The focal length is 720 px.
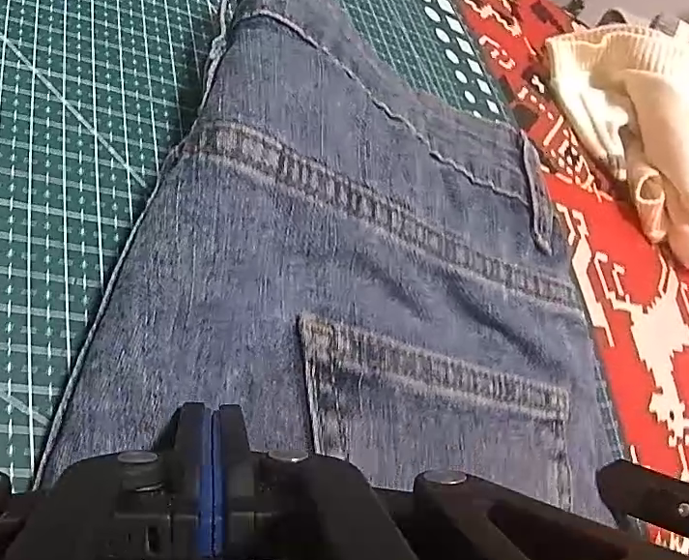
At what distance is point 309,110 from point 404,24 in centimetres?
17.8

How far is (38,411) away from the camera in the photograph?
153mm

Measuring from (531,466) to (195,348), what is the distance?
5.00 inches

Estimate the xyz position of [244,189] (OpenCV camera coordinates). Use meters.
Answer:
(-0.026, -0.024, 0.187)

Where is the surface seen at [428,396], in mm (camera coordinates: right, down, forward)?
(25, 34, 211)

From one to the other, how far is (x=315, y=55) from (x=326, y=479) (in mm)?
157

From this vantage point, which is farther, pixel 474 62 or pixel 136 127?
pixel 474 62

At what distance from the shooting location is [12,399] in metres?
0.150

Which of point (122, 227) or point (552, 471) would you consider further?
point (552, 471)

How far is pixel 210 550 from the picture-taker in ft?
0.339

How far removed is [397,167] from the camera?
239mm

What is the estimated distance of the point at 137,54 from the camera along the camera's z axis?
0.228 meters

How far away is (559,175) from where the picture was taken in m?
0.398

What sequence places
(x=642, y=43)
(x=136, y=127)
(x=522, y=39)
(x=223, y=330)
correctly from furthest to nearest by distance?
1. (x=522, y=39)
2. (x=642, y=43)
3. (x=136, y=127)
4. (x=223, y=330)

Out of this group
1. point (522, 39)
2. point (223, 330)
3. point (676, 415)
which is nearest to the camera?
point (223, 330)

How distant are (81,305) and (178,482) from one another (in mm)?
80

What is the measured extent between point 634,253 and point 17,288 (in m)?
0.362

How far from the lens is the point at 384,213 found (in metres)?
0.225

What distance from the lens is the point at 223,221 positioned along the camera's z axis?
18.1 cm

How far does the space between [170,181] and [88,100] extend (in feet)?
0.166

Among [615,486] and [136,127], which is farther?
[615,486]

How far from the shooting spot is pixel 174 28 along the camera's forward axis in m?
0.247

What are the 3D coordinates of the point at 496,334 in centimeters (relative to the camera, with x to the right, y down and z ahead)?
(5.4, 1.9, 25.0)
